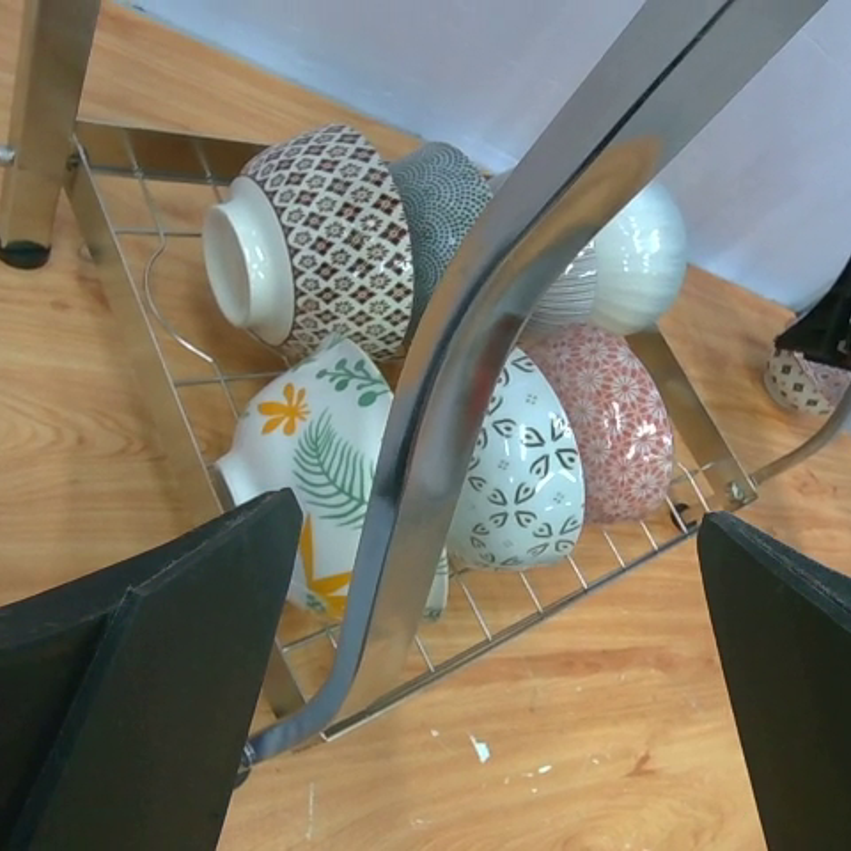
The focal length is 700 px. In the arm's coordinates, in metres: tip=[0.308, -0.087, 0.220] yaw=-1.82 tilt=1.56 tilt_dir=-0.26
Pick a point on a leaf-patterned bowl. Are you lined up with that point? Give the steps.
Leaf-patterned bowl: at (304, 461)
Spot straight below the gripper: (439, 561)
Gap right in the picture ≈ -0.023 m
Gap up in the picture ≈ 0.054 m
Picture right, in the arm's axes = (cos(yaw), sin(yaw)) = (cos(-1.82), sin(-1.82)) = (-0.247, -0.969)
Picture up, in the arm's axes = (-sin(yaw), cos(yaw)) = (0.969, -0.247)
Move = gap right × picture right + gap up × picture up = -0.023 × (-0.247, -0.969) + 0.054 × (0.969, -0.247) = (0.058, 0.009) m
New position = tip + move = (0.308, -0.087) + (0.058, 0.009) = (0.366, -0.078) m
Length of the move = √(0.058² + 0.009²) = 0.059 m
Lined up (within 0.02 m)? 0.059 ≥ 0.02, so no
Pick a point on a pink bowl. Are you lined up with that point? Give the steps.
Pink bowl: at (624, 419)
Spot straight below the gripper: (439, 561)
Gap right in the picture ≈ 0.121 m
Gap up in the picture ≈ 0.138 m
Picture right, in the arm's axes = (cos(yaw), sin(yaw)) = (cos(-1.82), sin(-1.82)) = (-0.247, -0.969)
Picture up, in the arm's axes = (-sin(yaw), cos(yaw)) = (0.969, -0.247)
Move = gap right × picture right + gap up × picture up = 0.121 × (-0.247, -0.969) + 0.138 × (0.969, -0.247) = (0.104, -0.151) m
New position = tip + move = (0.308, -0.087) + (0.104, -0.151) = (0.412, -0.238) m
Length of the move = √(0.104² + (-0.151)²) = 0.183 m
Lined up (within 0.02 m)? 0.183 ≥ 0.02, so no
